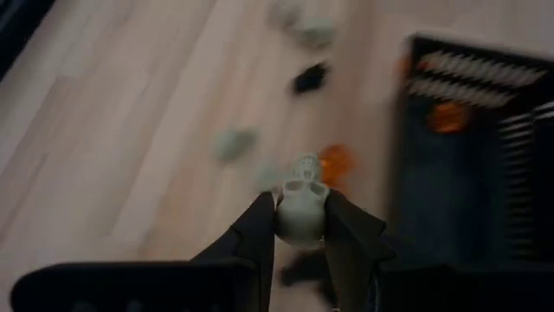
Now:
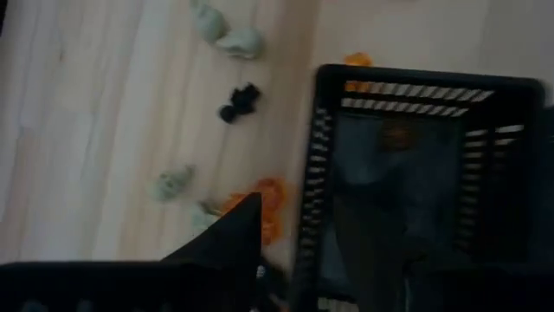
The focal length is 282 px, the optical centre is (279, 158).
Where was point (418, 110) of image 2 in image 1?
[469, 98]
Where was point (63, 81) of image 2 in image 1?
[120, 42]
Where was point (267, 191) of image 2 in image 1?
[333, 158]
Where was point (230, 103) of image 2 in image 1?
[299, 79]
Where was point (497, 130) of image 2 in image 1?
[539, 108]
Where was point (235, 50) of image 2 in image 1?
[308, 34]
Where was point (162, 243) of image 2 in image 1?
[211, 211]
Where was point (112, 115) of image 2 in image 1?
[170, 78]
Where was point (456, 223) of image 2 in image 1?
[510, 196]
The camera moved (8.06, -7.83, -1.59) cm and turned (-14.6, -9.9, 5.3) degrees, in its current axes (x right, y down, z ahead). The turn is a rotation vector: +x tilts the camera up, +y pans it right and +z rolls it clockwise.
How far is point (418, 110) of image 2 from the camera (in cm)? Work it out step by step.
Match in image 1: (469, 98)
Lens distortion: small
Without the rotation = (469, 98) rotated by (14.6, 9.9, -5.3) degrees = (567, -27)
Shift in x = 567 − 418 = 149 px
Pixels from centre = 567 − 279 = 288 px
Depth = (focal length × move right − pixels from centre × move ahead) / shift = (282 × 8.06 − 288 × (-1.59)) / 149 = (2272.92 − (-457.92)) / 149 = 2730.84 / 149 = 18.3 cm
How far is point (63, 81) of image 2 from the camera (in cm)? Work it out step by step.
Match in image 1: (120, 42)
Lens distortion: small
Without the rotation = (120, 42) rotated by (14.6, 9.9, -5.3) degrees = (149, -24)
Shift in y = -24 − 81 = -105 px
Pixels from centre = -24 − 158 = -182 px
Depth = (focal length × move down − pixels from centre × move ahead) / shift = (282 × (-7.83) − (-182) × (-1.59)) / (-105) = (-2208.06 − 289.38) / (-105) = -2497.44 / (-105) = 23.8 cm
